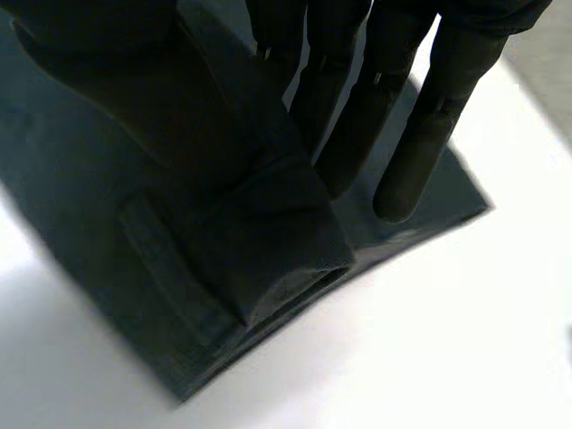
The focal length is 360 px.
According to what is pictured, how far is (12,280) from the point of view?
192 millimetres

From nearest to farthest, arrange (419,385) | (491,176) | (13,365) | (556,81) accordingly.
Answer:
(13,365) → (419,385) → (491,176) → (556,81)

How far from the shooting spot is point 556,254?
14.81 inches

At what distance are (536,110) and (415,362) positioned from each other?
1.794ft

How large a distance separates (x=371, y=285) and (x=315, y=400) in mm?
81

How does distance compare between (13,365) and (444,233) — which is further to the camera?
(444,233)

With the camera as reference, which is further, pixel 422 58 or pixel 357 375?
pixel 422 58

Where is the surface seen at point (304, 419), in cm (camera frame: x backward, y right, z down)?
(-17.4, 0.9, 10.0)

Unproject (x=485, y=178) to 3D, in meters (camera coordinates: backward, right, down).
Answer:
(-0.371, 0.208, -0.037)

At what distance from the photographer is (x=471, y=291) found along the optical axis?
0.28m

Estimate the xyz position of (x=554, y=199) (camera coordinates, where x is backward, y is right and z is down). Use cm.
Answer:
(-44.3, 33.5, -1.9)

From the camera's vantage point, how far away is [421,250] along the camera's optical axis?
0.27 meters

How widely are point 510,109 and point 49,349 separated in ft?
1.97

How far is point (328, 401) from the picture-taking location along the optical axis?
0.597 feet

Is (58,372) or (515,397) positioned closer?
(58,372)

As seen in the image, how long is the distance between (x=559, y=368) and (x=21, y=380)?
374mm

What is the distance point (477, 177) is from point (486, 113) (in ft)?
0.47

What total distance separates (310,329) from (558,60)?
0.63 meters

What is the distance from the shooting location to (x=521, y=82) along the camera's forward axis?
599 millimetres

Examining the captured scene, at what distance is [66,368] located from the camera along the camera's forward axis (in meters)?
0.18

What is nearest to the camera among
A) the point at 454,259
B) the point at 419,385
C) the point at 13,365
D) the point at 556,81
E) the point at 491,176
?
the point at 13,365

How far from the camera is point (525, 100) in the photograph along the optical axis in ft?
1.87

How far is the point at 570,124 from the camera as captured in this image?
56.8 cm
